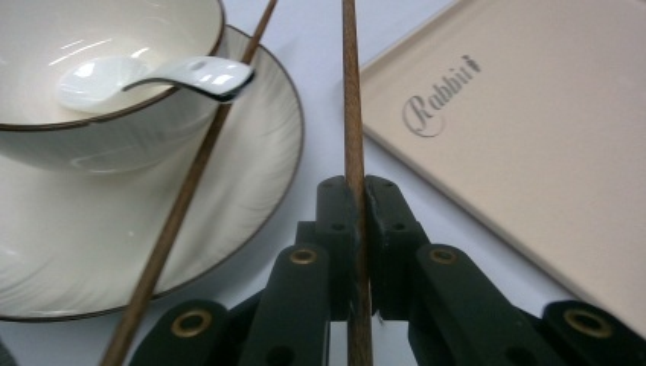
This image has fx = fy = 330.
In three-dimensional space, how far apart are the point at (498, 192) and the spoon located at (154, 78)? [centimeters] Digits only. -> 19.4
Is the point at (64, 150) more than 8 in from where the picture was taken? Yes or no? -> no
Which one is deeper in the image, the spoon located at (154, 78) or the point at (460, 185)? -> point at (460, 185)
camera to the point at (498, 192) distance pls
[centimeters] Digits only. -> 20.3
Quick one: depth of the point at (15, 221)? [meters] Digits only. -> 0.152
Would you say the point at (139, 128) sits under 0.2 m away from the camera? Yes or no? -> yes
